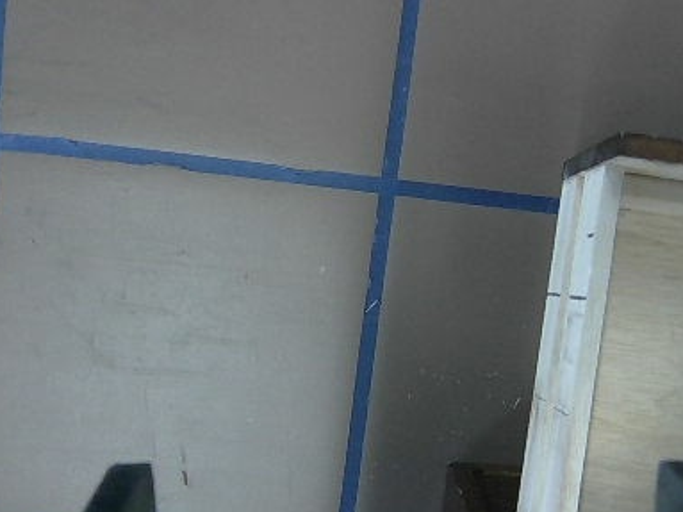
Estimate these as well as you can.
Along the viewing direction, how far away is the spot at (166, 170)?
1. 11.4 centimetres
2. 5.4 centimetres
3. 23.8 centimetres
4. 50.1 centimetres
4
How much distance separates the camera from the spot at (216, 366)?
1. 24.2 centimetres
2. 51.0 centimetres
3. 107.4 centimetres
2
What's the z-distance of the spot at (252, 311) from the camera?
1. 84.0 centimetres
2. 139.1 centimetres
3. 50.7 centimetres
3
